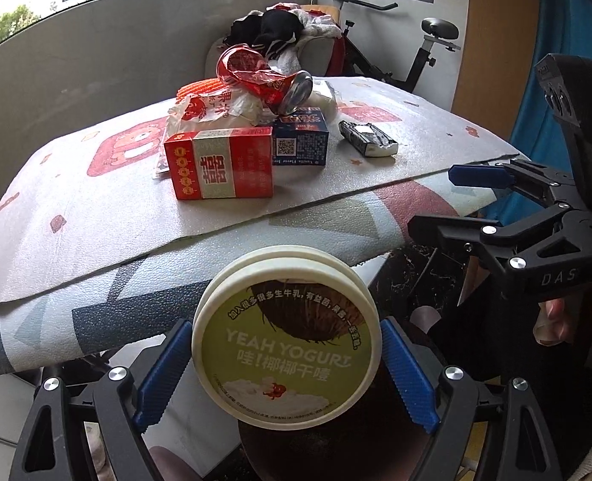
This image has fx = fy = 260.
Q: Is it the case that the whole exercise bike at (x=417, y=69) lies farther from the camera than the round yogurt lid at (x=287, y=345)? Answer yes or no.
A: yes
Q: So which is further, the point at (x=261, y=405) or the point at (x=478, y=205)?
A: The point at (x=478, y=205), by depth.
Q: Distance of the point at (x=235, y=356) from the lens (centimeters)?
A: Roughly 9.5 cm from the viewpoint.
